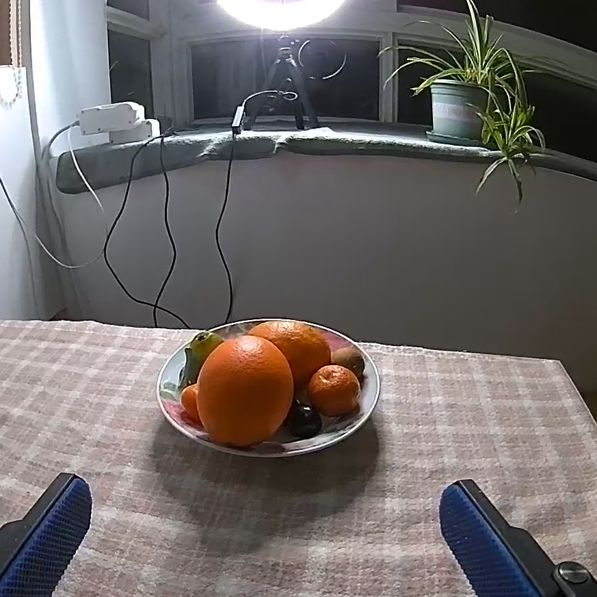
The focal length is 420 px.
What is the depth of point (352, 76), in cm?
113.4
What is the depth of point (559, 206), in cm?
54.6
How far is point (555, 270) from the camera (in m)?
0.61
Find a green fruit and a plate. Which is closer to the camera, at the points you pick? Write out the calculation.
Green fruit: at (193, 352), depth ≈ 34.3 cm
Plate: at (337, 429), depth ≈ 29.5 cm
Comparison: 29.5 < 34.3
Closer: plate
